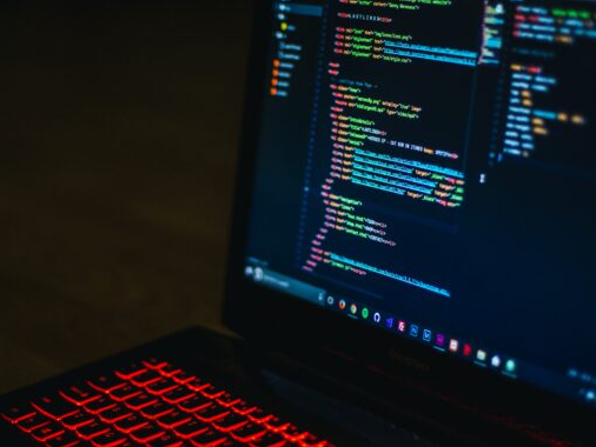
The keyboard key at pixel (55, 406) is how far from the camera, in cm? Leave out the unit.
72.8
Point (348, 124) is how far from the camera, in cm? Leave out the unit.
73.3
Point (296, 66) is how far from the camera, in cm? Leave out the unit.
75.1
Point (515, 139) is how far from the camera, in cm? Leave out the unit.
66.6
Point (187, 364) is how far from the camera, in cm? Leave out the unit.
76.7
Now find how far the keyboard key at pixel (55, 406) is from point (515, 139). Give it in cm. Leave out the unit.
25.4
